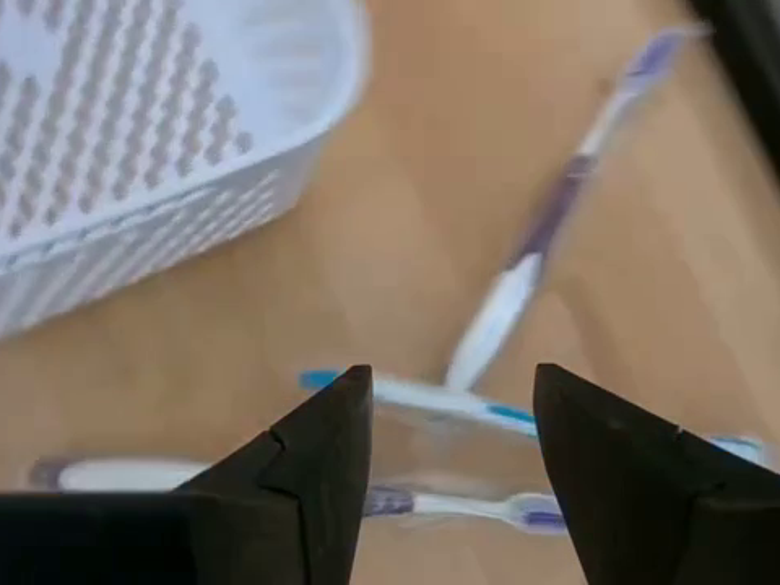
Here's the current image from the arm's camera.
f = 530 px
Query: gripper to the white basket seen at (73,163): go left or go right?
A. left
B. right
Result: A
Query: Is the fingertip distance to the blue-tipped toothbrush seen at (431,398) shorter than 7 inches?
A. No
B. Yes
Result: B
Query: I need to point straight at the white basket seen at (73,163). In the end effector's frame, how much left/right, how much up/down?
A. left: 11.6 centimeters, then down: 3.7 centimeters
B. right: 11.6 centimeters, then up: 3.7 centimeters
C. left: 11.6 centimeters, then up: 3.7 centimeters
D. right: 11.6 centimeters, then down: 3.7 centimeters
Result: C
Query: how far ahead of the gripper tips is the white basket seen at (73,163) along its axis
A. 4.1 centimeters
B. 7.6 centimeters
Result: B
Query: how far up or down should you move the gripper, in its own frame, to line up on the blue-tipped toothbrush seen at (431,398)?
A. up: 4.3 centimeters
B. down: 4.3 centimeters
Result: B
